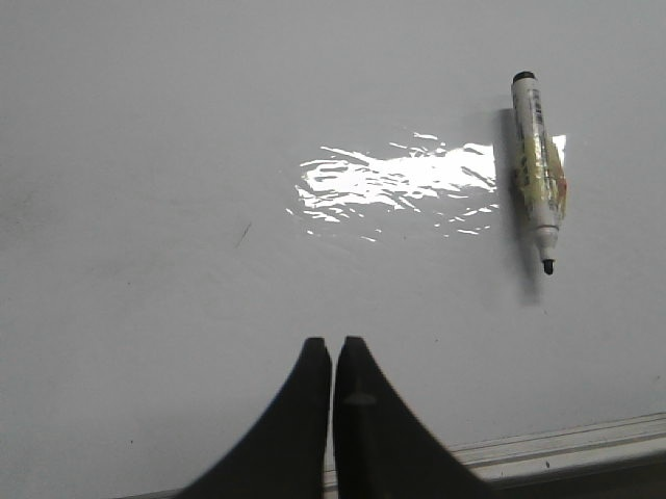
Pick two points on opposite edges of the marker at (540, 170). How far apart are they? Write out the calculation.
True span: about 2.6 cm
Endpoints: (516, 178), (561, 165)
Apparent span = sqrt((561 - 516)^2 + (178 - 165)^2) = 47 px
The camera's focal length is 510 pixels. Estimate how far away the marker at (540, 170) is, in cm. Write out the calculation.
Distance = focal length * true span / apparent span = 510 * 2.6 / 47 = 28.2 cm
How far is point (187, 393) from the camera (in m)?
0.272
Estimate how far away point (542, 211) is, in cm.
28.6
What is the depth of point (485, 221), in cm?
30.9
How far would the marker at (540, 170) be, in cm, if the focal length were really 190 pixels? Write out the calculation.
Distance = focal length * true span / apparent span = 190 * 2.6 / 47 = 10.5 cm
